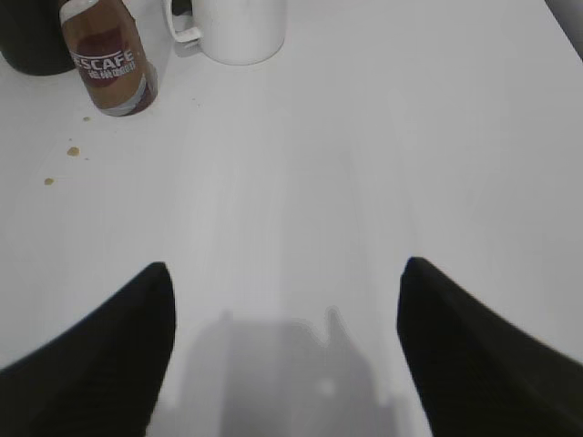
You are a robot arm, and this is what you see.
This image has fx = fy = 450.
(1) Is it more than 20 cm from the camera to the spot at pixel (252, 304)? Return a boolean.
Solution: true
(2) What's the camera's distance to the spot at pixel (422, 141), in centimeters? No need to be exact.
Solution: Looks like 36 cm.
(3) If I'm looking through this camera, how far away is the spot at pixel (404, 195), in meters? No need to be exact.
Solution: Roughly 0.33 m.
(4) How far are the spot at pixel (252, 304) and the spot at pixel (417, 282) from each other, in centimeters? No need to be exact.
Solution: It comes to 19 cm.
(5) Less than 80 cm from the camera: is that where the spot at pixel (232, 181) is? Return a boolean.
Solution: true
